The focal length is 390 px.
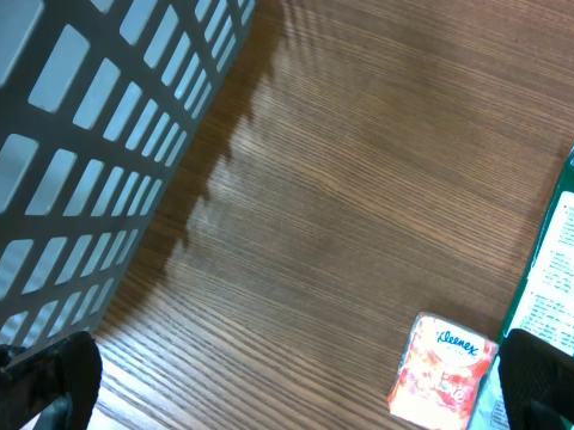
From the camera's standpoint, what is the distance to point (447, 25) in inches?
11.93

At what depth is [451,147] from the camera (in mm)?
296

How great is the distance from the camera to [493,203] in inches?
11.46

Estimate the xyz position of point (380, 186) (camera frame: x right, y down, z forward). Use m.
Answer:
(0.073, -0.022, 0.298)

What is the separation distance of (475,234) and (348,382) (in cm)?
14.9

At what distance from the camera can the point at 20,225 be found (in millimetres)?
145

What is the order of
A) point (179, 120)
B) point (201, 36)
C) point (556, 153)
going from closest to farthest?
1. point (201, 36)
2. point (179, 120)
3. point (556, 153)

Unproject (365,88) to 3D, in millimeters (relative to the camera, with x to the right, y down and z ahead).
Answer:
(62, -100, 305)

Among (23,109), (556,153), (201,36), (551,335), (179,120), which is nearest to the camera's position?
(23,109)

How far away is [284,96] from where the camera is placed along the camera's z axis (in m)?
0.309

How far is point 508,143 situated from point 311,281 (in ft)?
0.612

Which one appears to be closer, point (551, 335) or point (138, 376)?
point (551, 335)

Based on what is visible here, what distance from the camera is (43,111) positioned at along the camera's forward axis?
5.02 inches

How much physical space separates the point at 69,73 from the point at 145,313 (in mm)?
219

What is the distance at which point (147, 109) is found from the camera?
0.191 m

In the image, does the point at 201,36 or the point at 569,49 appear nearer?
the point at 201,36

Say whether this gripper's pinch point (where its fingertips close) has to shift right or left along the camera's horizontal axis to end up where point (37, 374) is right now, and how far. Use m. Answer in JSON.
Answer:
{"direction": "left", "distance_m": 0.051}

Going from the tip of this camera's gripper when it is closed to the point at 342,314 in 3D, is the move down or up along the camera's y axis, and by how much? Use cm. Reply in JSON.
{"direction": "down", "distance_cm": 4.2}

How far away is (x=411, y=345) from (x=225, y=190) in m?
0.180

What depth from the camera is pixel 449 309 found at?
289 millimetres

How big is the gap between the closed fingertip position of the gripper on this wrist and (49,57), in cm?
11.3

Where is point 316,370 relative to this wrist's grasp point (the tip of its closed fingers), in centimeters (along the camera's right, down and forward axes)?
(1.9, 8.5, 19.9)

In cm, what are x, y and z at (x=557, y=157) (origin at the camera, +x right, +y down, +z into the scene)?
(21.0, -4.5, 29.0)

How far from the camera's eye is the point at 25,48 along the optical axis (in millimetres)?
110

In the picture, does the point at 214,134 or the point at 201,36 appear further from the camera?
the point at 214,134

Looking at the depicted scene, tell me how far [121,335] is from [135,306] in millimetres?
25

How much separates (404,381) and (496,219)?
0.140 metres
